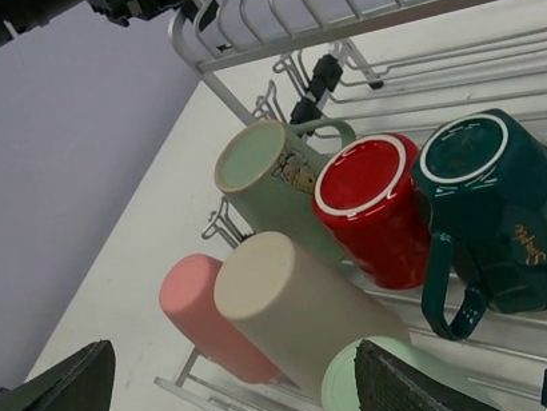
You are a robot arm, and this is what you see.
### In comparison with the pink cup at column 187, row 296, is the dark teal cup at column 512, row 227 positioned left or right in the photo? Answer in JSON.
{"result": "right"}

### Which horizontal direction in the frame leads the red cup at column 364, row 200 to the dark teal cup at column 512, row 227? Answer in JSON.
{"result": "right"}

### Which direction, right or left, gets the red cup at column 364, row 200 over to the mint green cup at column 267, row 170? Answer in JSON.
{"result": "left"}

